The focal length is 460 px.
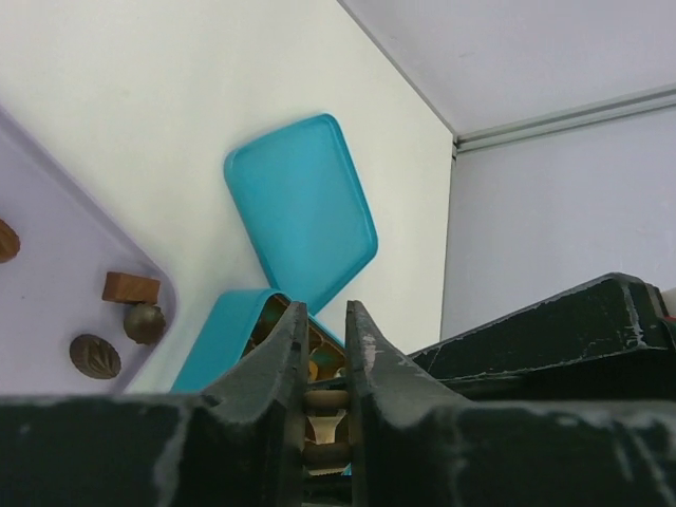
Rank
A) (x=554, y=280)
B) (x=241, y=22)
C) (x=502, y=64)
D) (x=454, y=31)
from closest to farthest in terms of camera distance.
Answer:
(x=241, y=22) < (x=454, y=31) < (x=502, y=64) < (x=554, y=280)

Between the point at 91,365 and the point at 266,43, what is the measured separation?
0.348m

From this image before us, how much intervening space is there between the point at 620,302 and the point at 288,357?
0.285 ft

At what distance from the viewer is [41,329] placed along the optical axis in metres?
0.285

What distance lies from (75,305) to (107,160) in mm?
106

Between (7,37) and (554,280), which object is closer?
(7,37)

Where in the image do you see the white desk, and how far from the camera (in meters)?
[143, 107], 0.353 meters

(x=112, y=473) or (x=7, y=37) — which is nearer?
(x=112, y=473)

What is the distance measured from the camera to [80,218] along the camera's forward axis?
1.009 ft

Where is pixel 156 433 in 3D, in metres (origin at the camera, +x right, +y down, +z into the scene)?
(-0.013, 0.013, 0.032)

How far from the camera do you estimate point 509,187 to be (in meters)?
0.822

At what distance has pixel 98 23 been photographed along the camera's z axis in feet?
1.084

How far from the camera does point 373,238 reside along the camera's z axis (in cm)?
57.9

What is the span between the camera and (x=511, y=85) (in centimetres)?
72.7

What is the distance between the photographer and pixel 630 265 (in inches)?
26.43

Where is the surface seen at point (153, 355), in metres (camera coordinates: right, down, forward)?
(-0.137, 0.076, 0.335)

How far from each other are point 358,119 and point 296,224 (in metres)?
0.196

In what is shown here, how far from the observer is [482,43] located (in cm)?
65.1
